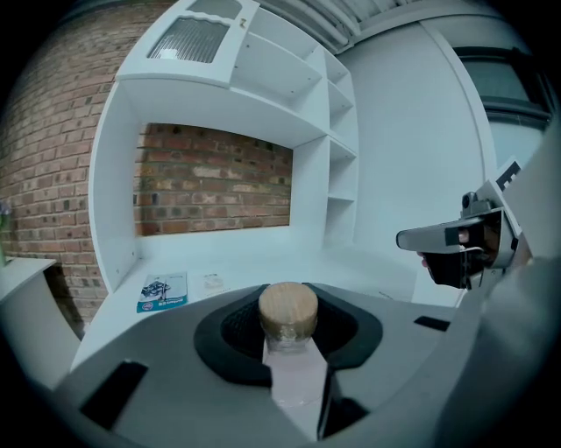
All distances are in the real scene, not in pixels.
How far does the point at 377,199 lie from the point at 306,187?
0.380 meters

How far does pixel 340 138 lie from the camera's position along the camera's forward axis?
20.24 inches

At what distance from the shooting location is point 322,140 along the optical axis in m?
0.496

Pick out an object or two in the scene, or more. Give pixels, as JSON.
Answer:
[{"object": "round wooden cap", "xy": [288, 309]}]

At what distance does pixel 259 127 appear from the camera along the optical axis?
1.454 feet

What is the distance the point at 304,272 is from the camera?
0.390 m

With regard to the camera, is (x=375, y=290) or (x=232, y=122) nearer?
(x=375, y=290)

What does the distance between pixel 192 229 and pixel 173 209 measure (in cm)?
11.7

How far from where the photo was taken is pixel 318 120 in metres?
0.478

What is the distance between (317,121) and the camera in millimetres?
481

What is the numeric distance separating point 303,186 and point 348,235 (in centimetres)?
37.7

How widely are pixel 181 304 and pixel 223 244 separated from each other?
13.70 inches

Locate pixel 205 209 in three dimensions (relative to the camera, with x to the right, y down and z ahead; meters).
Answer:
(-0.331, -0.058, 0.531)

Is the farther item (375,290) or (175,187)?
(175,187)

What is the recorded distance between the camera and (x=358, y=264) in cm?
44.0

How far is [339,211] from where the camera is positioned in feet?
2.412

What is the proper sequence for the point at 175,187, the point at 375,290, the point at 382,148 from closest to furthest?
the point at 375,290, the point at 175,187, the point at 382,148

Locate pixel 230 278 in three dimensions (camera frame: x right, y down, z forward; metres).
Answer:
(-0.140, 0.153, 0.331)
